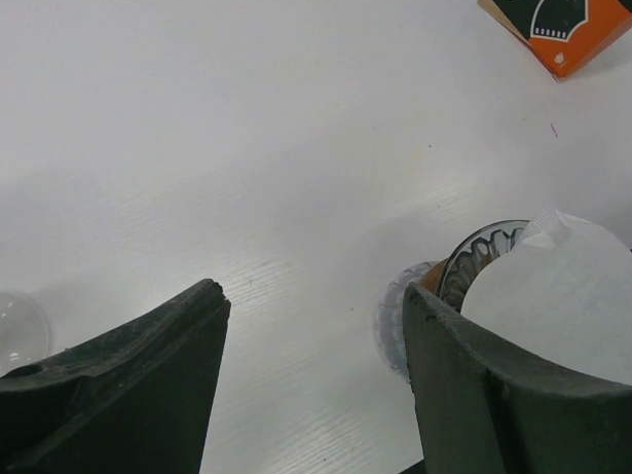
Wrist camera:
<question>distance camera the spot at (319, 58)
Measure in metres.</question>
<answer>0.448 metres</answer>
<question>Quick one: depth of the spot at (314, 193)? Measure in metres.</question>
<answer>0.412 metres</answer>
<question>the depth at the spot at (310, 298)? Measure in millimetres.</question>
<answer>387 millimetres</answer>
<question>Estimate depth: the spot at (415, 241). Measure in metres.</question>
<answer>0.410 metres</answer>
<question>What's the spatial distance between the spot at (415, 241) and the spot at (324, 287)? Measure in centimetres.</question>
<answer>9.6 centimetres</answer>
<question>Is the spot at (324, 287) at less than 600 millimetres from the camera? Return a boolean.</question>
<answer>True</answer>
